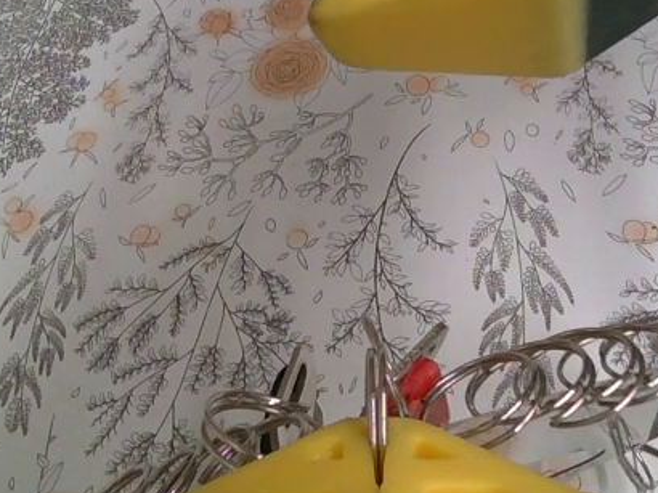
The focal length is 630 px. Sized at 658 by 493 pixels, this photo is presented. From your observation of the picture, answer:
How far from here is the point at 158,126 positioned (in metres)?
0.30

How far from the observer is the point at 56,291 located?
0.27 m

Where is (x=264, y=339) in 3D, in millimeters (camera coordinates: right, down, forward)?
(-24, 35, 241)

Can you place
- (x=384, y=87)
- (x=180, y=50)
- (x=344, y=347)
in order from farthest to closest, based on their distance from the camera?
(x=180, y=50) > (x=384, y=87) > (x=344, y=347)

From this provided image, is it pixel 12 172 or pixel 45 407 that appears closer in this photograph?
pixel 45 407

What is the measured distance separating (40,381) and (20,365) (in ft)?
0.04

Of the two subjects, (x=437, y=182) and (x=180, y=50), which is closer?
(x=437, y=182)

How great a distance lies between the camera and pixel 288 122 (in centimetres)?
29.0

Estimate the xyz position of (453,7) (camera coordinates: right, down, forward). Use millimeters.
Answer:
(16, -30, 77)

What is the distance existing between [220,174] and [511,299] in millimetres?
138

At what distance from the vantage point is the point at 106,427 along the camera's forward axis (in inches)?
9.30

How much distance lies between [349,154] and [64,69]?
169mm

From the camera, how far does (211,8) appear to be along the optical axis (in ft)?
1.11

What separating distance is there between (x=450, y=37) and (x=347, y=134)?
198 millimetres

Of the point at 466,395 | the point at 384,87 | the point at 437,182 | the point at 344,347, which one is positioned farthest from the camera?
the point at 384,87

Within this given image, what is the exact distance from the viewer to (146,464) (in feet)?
0.75

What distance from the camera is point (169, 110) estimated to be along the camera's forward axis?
1.008 feet

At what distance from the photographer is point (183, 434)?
0.23m

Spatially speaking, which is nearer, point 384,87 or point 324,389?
point 324,389

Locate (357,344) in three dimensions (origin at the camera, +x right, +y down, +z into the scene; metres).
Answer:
(0.011, 0.036, 0.234)

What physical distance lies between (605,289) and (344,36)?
0.579 feet

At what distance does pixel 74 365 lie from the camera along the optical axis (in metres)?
0.25

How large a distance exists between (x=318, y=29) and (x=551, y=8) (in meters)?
0.03
